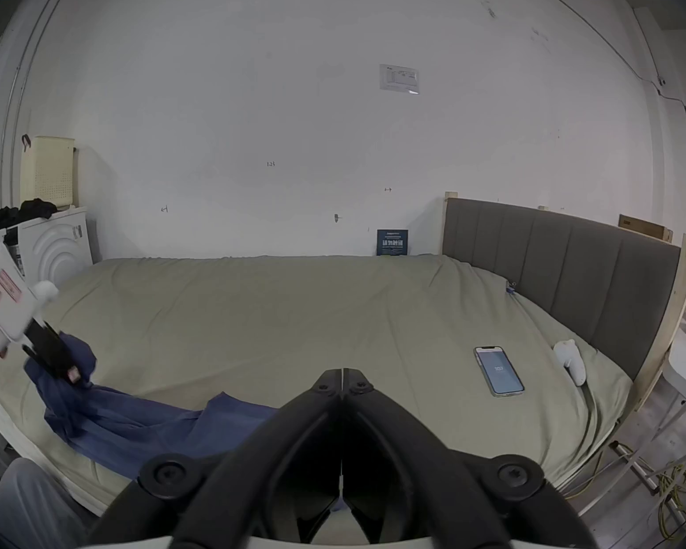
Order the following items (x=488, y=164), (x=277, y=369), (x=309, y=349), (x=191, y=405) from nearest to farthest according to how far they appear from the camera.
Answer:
(x=191, y=405) → (x=277, y=369) → (x=309, y=349) → (x=488, y=164)

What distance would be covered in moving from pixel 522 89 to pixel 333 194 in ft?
4.97

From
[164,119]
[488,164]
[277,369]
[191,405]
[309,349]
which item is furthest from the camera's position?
[488,164]

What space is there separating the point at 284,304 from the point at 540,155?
1.87 m

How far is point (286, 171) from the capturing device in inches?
46.99

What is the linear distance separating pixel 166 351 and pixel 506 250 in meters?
1.05

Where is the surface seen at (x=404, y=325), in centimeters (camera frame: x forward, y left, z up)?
(60.3, -15.2, -12.7)

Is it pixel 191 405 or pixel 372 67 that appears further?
pixel 372 67

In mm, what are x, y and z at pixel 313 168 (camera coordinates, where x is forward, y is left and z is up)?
(1203, 153, 541)

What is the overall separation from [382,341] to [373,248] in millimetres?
881

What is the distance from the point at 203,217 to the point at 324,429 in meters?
1.42

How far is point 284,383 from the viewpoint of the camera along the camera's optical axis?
0.41 m

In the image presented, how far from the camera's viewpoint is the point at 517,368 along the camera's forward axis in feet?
1.38

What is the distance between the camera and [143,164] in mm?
1066

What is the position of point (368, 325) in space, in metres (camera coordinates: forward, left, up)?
(0.605, -0.062, -0.126)

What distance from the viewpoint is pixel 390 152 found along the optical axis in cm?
120.9

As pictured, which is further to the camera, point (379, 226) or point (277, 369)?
point (379, 226)

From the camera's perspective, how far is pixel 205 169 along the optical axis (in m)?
1.14

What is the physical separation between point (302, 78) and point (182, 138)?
2.395ft

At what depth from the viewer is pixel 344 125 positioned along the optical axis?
1143mm

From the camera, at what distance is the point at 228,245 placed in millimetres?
1279

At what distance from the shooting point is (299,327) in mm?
591

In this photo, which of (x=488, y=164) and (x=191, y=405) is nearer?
(x=191, y=405)
